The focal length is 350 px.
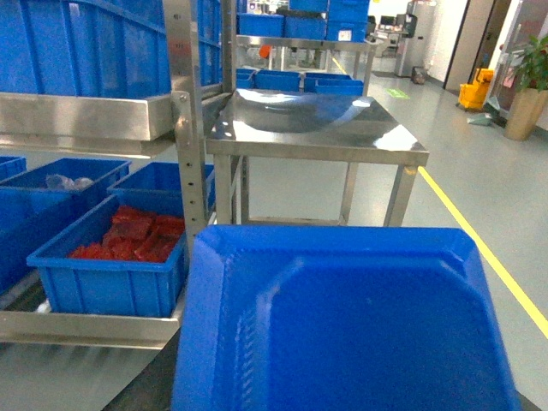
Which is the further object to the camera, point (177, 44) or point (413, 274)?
point (177, 44)

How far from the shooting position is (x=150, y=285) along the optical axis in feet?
2.835

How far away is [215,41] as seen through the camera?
1.248m

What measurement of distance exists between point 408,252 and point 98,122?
64.6cm

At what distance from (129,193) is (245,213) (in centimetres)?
52.6

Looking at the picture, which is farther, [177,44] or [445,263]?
[177,44]

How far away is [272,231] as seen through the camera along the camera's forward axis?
8.5 centimetres

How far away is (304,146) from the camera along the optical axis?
83.9cm

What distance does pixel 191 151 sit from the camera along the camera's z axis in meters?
0.769

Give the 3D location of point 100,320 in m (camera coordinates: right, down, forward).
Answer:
(-0.462, 0.271, 0.879)

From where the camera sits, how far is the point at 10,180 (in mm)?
1323

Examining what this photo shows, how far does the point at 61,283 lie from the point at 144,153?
47.6cm

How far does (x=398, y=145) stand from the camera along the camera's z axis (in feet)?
2.871

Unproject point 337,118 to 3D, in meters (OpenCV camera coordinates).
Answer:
(0.170, -0.294, 1.061)

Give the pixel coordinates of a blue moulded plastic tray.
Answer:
[342, 325]

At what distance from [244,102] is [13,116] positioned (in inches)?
27.91

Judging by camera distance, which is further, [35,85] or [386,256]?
[35,85]

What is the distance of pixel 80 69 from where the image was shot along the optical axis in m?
0.576
